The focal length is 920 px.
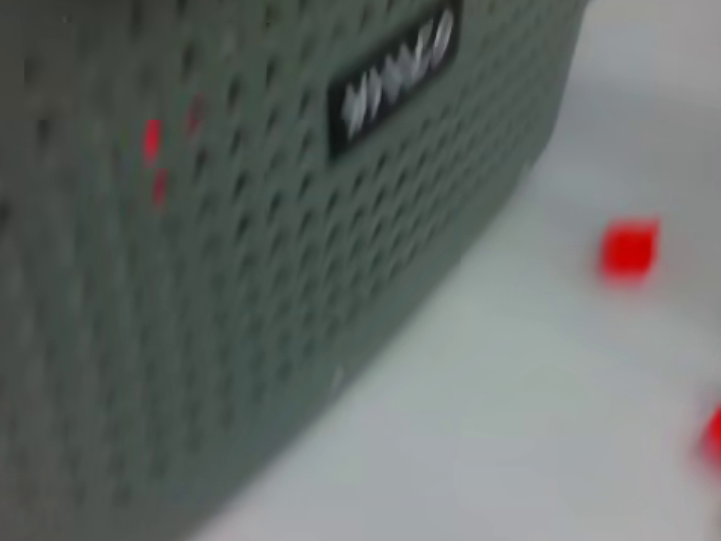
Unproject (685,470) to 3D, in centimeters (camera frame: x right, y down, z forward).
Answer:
(9.4, 5.8, 26.8)

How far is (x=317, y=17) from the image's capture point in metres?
0.186

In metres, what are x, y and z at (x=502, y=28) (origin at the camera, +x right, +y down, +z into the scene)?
(0.040, -0.069, 0.266)

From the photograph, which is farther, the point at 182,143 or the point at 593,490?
the point at 593,490

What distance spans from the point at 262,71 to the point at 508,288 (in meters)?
0.168

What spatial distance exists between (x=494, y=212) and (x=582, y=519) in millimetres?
122

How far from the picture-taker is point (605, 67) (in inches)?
17.70

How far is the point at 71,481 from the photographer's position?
188mm

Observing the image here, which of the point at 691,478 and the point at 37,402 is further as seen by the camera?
the point at 691,478

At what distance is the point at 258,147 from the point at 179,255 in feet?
0.089

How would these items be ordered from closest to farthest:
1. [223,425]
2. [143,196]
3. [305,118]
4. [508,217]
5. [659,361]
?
1. [143,196]
2. [305,118]
3. [223,425]
4. [659,361]
5. [508,217]

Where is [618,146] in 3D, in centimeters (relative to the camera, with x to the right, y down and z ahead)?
(11.0, -5.3, 39.8)

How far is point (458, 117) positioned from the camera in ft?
0.861

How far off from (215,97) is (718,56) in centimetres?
36.1

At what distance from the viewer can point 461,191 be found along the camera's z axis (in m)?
0.287

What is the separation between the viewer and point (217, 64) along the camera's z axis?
0.169 metres

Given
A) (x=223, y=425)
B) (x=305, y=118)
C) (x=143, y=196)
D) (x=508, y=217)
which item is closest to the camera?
(x=143, y=196)

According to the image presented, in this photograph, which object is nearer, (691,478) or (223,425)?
(223,425)

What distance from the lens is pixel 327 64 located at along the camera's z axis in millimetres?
196

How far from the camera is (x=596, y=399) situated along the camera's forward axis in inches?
11.31

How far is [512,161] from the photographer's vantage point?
1.071 feet

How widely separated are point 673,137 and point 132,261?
0.297 m

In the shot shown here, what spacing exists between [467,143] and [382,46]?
7.3cm
